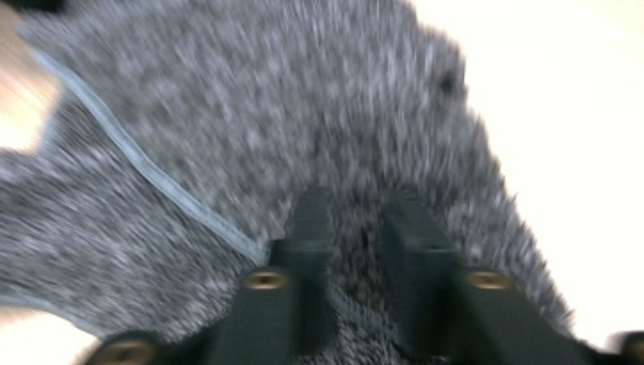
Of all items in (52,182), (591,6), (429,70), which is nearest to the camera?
(52,182)

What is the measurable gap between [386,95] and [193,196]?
86 mm

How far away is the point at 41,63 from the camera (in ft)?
0.549

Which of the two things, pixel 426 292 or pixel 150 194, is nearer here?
pixel 426 292

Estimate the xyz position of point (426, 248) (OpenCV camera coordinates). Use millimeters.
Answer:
(21, 13, 78)

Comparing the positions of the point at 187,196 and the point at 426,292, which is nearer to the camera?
the point at 426,292

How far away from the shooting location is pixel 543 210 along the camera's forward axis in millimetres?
148

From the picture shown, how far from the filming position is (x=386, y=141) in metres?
0.147

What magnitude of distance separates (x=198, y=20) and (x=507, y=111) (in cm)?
14.3

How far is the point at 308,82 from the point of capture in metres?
0.165

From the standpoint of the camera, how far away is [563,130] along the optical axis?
16.2 centimetres

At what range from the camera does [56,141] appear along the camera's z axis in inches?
6.19

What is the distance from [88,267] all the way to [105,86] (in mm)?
83

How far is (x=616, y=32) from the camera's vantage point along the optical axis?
181 millimetres

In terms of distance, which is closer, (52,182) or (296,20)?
(52,182)

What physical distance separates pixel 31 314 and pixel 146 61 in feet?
0.359

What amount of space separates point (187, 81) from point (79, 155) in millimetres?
53

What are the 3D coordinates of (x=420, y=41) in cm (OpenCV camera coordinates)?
(4.3, -6.2, 17.1)

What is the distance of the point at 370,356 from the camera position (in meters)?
0.107

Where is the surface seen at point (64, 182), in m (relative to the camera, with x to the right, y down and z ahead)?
(-0.097, 0.000, 0.146)

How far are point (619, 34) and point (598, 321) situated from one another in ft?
0.438

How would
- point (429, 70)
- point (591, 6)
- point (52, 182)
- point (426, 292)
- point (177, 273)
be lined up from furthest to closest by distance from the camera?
point (591, 6) > point (429, 70) > point (52, 182) > point (177, 273) > point (426, 292)

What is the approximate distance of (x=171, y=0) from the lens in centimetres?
17.9
